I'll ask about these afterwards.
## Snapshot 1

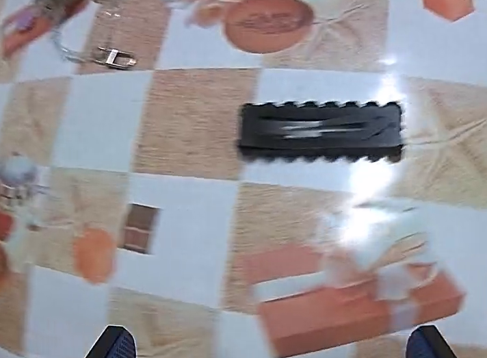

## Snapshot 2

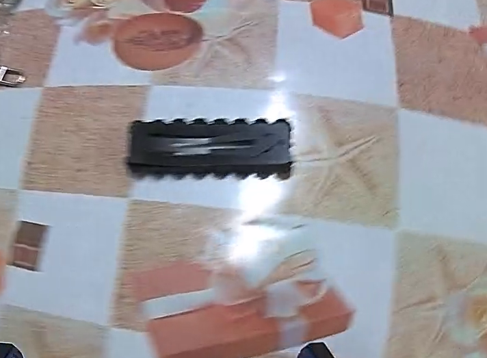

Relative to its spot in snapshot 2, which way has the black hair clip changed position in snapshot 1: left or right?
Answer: right
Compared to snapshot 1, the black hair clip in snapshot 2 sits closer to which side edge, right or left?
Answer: left
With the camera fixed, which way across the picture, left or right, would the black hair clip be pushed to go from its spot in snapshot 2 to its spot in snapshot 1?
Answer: right
